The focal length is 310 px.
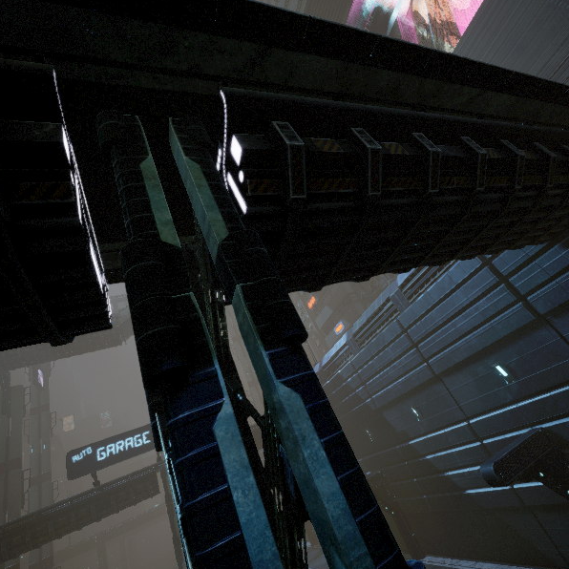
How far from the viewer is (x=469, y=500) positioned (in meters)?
15.7

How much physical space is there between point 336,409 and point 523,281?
17.4 metres

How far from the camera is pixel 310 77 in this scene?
186 inches

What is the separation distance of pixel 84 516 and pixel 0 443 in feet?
55.4

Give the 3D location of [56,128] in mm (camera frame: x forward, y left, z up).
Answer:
(2906, 2207, 1510)

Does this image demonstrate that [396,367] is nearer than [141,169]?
No

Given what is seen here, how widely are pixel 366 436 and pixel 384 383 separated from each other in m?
5.70

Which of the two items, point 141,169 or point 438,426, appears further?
point 438,426

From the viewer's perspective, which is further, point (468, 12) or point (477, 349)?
point (468, 12)

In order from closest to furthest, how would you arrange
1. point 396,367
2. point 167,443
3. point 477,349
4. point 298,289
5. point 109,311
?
point 167,443 → point 109,311 → point 298,289 → point 477,349 → point 396,367

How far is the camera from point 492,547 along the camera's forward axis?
50.0 feet

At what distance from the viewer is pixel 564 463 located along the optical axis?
1143 cm

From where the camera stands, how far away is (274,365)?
2464 mm

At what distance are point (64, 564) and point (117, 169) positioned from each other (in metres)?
118

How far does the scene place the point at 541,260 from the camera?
37.2 ft

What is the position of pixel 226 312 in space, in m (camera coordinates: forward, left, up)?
(60.95, 11.66, -5.64)

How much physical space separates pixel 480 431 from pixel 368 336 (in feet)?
26.9

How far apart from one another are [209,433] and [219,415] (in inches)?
5.0

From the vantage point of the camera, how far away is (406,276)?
57.5 feet

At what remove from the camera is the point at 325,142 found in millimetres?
4354

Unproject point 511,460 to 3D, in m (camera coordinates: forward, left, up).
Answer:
(10.93, -7.96, -6.20)

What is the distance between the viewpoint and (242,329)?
2.86 m

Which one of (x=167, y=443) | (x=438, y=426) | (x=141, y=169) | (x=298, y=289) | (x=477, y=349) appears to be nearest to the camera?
(x=141, y=169)
